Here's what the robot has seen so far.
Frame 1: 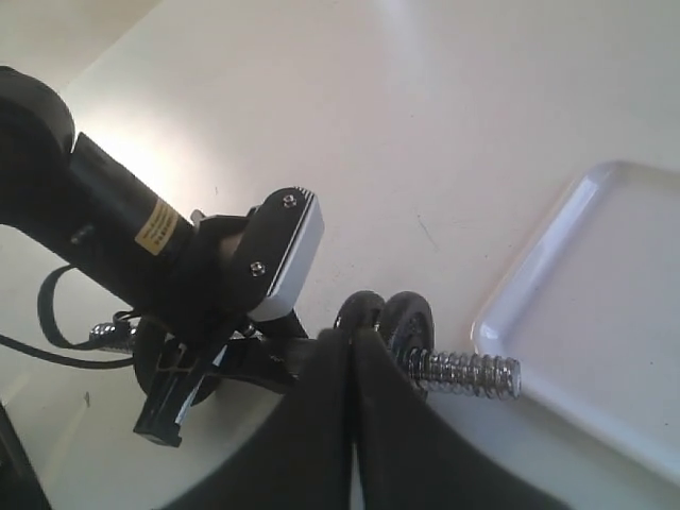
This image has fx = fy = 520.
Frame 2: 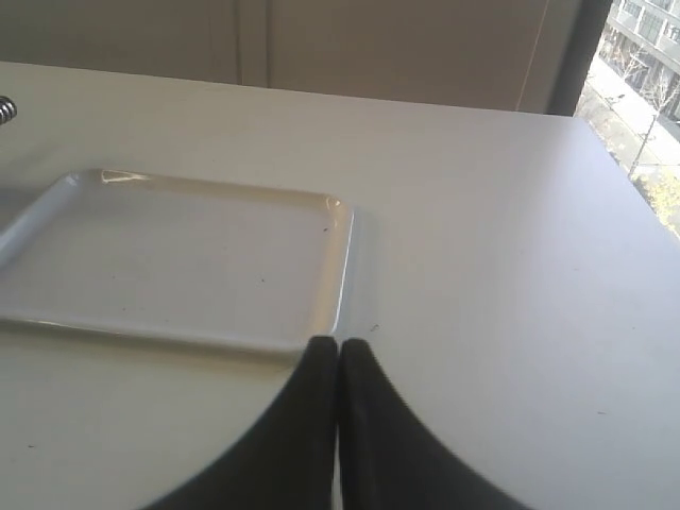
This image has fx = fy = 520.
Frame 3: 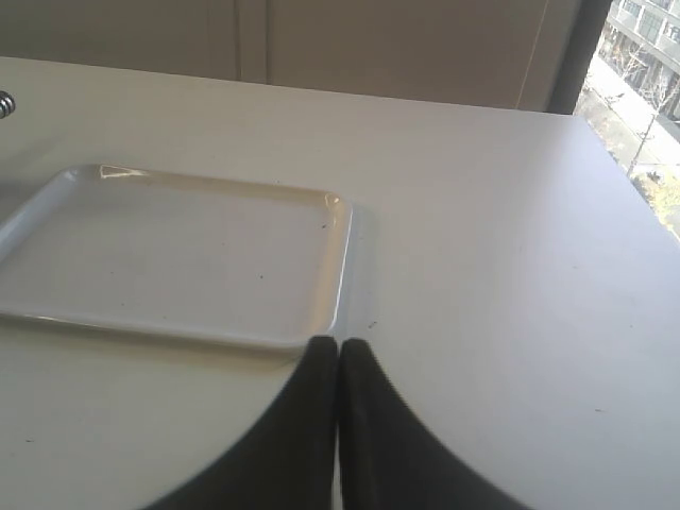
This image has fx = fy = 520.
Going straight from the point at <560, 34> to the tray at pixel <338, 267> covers 61.6 cm.
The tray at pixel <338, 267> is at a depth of 41.0 cm.
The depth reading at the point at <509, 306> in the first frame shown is 38.1 cm.
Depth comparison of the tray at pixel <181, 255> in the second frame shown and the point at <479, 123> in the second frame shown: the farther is the point at <479, 123> in the second frame shown.
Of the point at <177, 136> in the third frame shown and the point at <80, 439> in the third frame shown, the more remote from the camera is the point at <177, 136> in the third frame shown.
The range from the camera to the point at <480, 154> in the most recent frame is 60.0 cm.
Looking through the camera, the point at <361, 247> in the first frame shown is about 46.8 cm away.
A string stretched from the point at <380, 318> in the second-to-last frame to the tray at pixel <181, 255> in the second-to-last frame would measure 16.8 cm.
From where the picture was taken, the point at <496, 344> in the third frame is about 35.4 cm away.
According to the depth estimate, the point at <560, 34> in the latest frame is 80.6 cm from the camera.
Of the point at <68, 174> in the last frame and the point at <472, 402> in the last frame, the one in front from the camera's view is the point at <472, 402> in the last frame.
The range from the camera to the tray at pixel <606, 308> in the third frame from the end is 35.5 cm.
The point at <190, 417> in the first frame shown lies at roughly 42.7 cm from the camera.
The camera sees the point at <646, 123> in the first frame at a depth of 43.9 cm.
